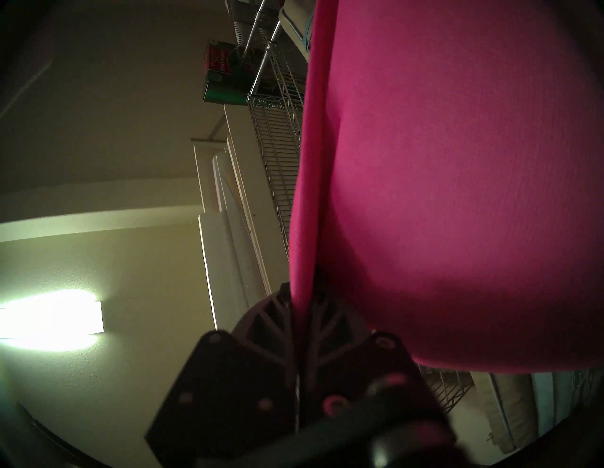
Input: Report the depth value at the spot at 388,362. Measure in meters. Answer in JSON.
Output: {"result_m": 0.066}
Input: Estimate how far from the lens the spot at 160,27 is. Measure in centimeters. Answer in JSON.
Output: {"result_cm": 199.4}
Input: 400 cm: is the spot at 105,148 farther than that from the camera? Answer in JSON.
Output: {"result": false}
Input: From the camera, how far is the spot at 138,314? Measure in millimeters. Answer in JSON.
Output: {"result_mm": 1463}
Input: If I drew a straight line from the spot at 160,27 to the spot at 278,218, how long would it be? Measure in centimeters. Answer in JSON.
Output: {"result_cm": 295.5}
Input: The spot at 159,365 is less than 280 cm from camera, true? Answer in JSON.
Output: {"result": true}
